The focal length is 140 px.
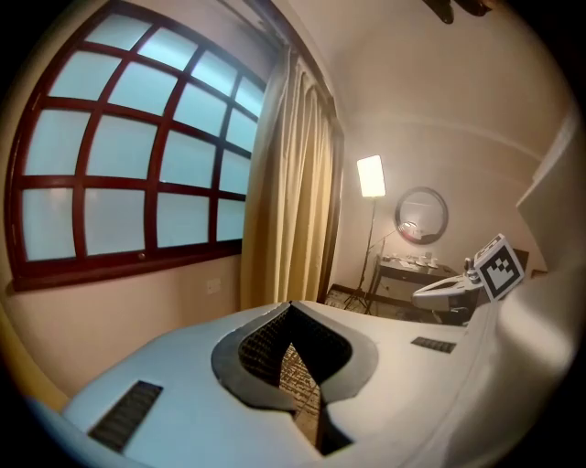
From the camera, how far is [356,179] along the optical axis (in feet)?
5.953

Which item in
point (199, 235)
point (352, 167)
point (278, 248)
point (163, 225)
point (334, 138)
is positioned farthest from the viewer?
point (352, 167)

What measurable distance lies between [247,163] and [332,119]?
1102 mm

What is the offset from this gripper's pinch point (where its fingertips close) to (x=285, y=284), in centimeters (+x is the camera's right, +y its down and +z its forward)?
(-4.5, 30.7, 80.5)

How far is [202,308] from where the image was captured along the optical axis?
59.3cm

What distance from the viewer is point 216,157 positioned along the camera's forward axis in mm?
572

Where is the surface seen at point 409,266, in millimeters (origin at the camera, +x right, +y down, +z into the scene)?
(1423, 407, 1325)

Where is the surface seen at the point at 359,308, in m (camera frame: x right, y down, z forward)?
(0.939, 1.042, 1.633)

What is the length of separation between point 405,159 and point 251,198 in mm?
2175

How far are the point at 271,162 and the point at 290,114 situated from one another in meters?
0.373

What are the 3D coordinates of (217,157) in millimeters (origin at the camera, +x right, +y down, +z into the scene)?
(-354, -364, 576)

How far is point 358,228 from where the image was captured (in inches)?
74.68

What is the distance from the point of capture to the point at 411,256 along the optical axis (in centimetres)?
160.2

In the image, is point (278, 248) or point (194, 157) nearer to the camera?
point (194, 157)

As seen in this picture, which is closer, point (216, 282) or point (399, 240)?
point (216, 282)

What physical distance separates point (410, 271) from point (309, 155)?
1.585m

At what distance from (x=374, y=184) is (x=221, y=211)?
55.62 inches

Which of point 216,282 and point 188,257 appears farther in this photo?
point 216,282

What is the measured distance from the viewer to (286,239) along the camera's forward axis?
0.871 meters

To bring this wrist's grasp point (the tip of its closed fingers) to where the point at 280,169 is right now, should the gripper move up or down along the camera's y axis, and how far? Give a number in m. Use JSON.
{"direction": "up", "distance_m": 0.377}

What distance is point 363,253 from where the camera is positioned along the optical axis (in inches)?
74.93

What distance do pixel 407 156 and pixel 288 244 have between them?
6.937 ft

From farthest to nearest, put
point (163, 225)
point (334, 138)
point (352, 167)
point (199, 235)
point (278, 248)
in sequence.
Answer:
point (352, 167) > point (334, 138) > point (278, 248) > point (199, 235) > point (163, 225)

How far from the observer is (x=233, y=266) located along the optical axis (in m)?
0.748

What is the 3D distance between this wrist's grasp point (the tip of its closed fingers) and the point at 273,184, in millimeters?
643

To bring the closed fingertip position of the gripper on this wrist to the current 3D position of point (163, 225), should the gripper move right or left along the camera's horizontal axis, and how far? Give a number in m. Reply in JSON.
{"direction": "left", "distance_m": 0.508}

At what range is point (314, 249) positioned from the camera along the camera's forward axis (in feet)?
4.476
